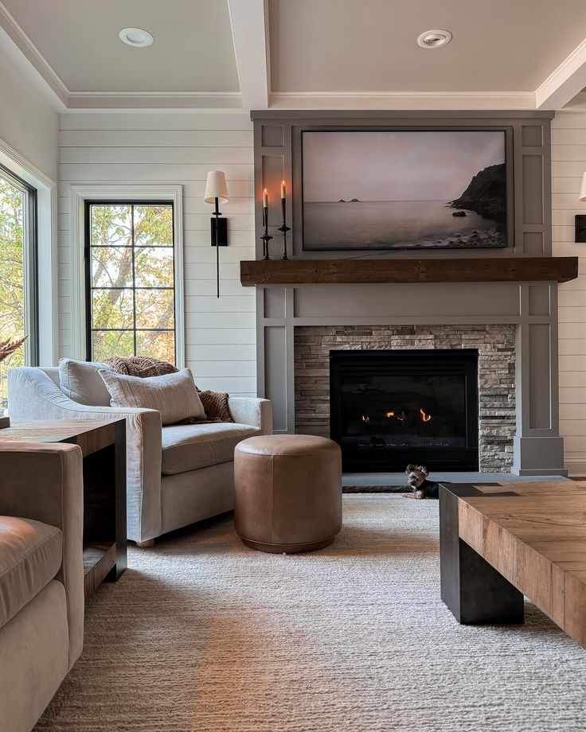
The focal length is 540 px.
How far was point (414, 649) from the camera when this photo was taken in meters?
1.45

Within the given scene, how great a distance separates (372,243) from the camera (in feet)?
12.4

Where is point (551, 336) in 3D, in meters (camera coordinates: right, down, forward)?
(1.83, -0.21, 3.82)

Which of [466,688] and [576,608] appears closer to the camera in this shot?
[576,608]

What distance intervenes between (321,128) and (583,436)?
290cm

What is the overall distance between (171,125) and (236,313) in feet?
4.68

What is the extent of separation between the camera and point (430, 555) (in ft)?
7.13

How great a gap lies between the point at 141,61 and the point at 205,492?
106 inches

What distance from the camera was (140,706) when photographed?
1209 mm

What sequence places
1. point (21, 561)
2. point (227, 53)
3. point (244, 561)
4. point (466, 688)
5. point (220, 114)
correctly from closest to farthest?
point (21, 561), point (466, 688), point (244, 561), point (227, 53), point (220, 114)

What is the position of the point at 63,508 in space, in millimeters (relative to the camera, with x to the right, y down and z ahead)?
(-526, 326, 1232)

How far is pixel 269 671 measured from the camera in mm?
1353

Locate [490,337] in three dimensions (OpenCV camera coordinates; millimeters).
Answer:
(1418, -203, 3873)

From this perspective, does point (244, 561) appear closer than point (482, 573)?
No

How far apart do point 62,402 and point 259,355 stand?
61.4 inches

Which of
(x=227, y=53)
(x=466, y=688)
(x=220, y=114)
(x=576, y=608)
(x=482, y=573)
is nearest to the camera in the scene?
(x=576, y=608)

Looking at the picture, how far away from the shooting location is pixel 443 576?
171cm

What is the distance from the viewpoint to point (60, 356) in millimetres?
3811

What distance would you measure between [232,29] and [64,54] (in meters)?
1.14

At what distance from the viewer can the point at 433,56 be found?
10.8 ft

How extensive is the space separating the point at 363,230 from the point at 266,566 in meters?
2.51

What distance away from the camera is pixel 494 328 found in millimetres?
3867

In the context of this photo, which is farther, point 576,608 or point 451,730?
point 451,730
